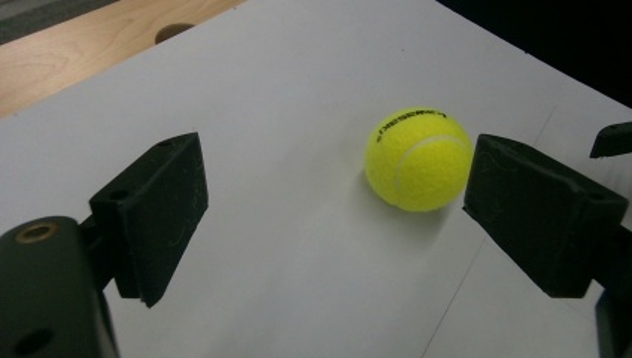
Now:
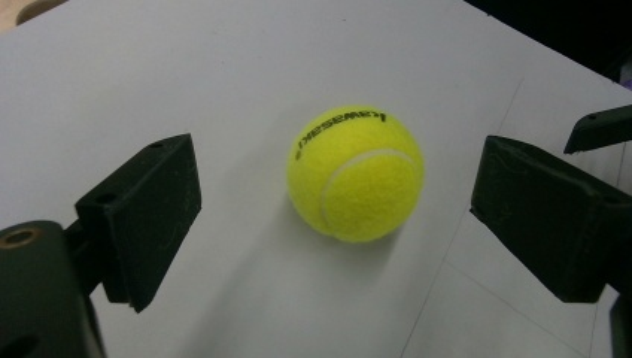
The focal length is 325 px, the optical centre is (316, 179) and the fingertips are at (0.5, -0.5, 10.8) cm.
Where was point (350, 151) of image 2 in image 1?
[421, 135]
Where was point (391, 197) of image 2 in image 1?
[450, 171]
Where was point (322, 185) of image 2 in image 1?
[399, 159]
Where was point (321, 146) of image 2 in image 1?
[399, 131]
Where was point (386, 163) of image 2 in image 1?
[448, 145]
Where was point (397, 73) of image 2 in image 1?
[446, 94]
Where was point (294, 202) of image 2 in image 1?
[370, 175]
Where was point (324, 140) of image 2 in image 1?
[401, 127]
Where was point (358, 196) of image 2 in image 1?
[426, 167]
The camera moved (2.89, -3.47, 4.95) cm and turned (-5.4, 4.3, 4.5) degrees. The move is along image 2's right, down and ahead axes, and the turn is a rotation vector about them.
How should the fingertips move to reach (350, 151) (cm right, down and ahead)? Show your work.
Match in image 1: (421, 135)
Lens distortion: small
Corrected for the turn = (421, 135) rotated by (5.4, -4.3, -4.5) degrees = (391, 97)
Shift in y = 97 - 151 = -54 px
Pixels from centre = 97 - 179 = -82 px
Depth = (focal length × move down - pixels from centre × move ahead) / shift = (325 × (-3.47) - (-82) × 4.95) / (-54) = (-1127.75 - (-405.9)) / (-54) = -721.85 / (-54) = 13.4 cm
Right of the camera = (x - centre x) × depth / focal length = (350 - 316) × 13.4 / 325 = 1.4 cm
Down from the camera = (y - centre y) × depth / focal length = (151 - 179) × 13.4 / 325 = -1.2 cm
From the fingertips = (right, down, depth) - fingertips = (1.4, -1.2, 13.4) - (0.5, -0.5, 10.8) = (0.9, -0.7, 2.6) cm
Between the fingers? no
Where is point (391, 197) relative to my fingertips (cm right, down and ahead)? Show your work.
Match in image 1: (450, 171)
Lens distortion: small
Corrected for the turn = (450, 171) rotated by (5.4, -4.3, -4.5) degrees = (421, 131)
Shift in y = 131 - 197 = -66 px
Pixels from centre = 131 - 179 = -48 px
Depth = (focal length × move down - pixels from centre × move ahead) / shift = (325 × (-3.47) - (-48) × 4.95) / (-66) = (-1127.75 - (-237.6)) / (-66) = -890.15 / (-66) = 13.5 cm
Right of the camera = (x - centre x) × depth / focal length = (391 - 316) × 13.5 / 325 = 3.1 cm
Down from the camera = (y - centre y) × depth / focal length = (197 - 179) × 13.5 / 325 = 0.7 cm
From the fingertips = (right, down, depth) - fingertips = (3.1, 0.7, 13.5) - (0.5, -0.5, 10.8) = (2.6, 1.2, 2.7) cm
Between the fingers? no
